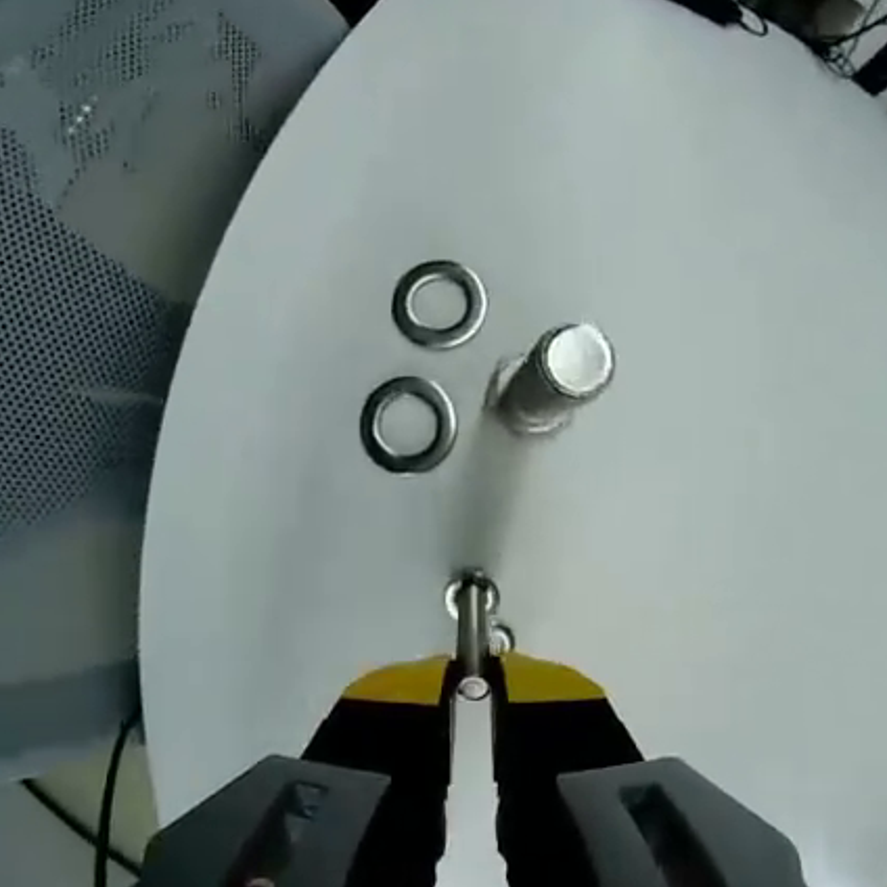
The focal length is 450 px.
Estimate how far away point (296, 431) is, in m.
0.17
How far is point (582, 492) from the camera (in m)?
0.17
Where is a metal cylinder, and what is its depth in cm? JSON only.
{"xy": [538, 388], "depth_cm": 10.8}
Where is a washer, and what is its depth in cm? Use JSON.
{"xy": [427, 273], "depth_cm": 16.6}
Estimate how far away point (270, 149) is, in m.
0.17
